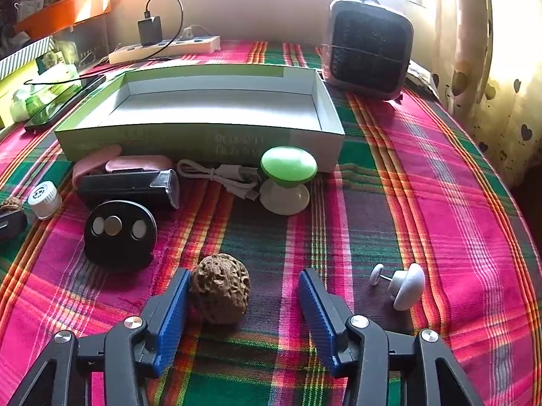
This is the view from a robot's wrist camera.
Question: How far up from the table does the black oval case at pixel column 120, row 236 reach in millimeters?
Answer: It stands 27 mm high.

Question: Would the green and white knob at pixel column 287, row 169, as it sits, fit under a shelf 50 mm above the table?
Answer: yes

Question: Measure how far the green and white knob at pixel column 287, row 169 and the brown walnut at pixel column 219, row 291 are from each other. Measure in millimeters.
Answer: I get 78 mm.

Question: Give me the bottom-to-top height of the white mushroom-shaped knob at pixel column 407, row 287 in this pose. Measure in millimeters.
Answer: I'd say 24 mm.

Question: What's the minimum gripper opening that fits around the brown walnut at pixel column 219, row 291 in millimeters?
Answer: 25 mm

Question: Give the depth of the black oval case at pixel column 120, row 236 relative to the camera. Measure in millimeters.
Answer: About 123 mm.

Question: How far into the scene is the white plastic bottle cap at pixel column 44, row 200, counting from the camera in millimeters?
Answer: Close to 144 mm.

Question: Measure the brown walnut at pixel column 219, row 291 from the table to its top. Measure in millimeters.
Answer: Its top is 25 mm up.

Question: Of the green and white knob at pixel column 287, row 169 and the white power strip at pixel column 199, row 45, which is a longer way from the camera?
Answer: The white power strip.

